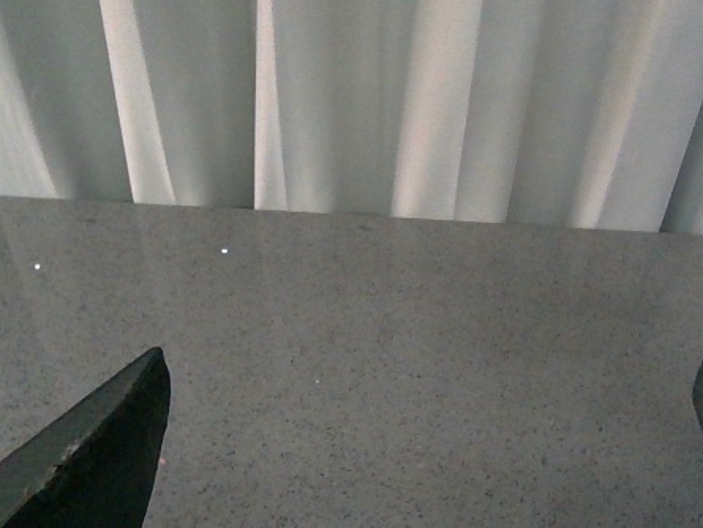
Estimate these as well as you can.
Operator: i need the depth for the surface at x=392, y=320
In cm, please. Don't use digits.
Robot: Fifty-four centimetres
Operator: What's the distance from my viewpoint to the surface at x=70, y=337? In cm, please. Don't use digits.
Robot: Fifty-one centimetres
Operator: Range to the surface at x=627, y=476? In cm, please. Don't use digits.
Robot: Forty centimetres
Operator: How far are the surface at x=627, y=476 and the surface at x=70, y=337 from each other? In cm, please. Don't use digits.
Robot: Forty-two centimetres
